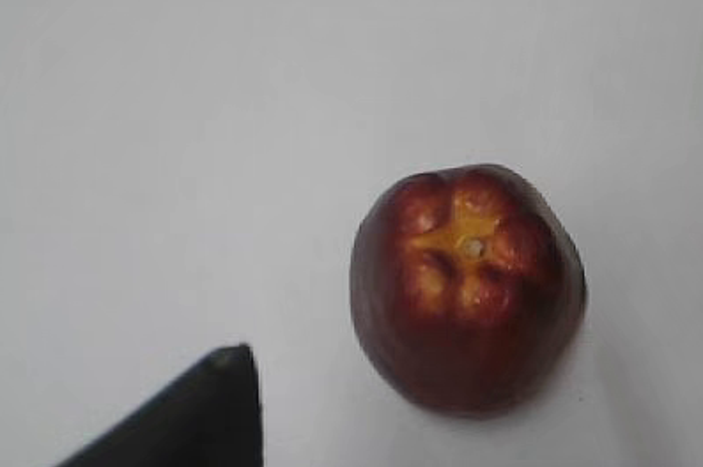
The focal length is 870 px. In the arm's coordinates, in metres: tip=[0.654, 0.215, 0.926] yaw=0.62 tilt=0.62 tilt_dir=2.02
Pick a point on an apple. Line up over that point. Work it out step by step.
Apple: pixel (466, 292)
Going straight down, the gripper lands at: (423, 396)
Error right in the image ≈ 0.006 m
Error up in the image ≈ 0.028 m
Image right, in the arm's axes = (cos(yaw), sin(yaw)) = (cos(0.62), sin(0.62)) = (0.814, 0.581)
Image up, in the arm's axes = (-sin(yaw), cos(yaw)) = (-0.581, 0.814)
Move = error right * image right + error up * image up = 0.006 * (0.814, 0.581) + 0.028 * (-0.581, 0.814) = (-0.011, 0.026) m
Target = tip + move = (0.654, 0.215) + (-0.011, 0.026) = (0.643, 0.241) m
Length of the move = sqrt((-0.011)^2 + 0.026^2) = 0.028 m
Lined up before the move (within 0.02 m)? 0.028 >= 0.02, so no
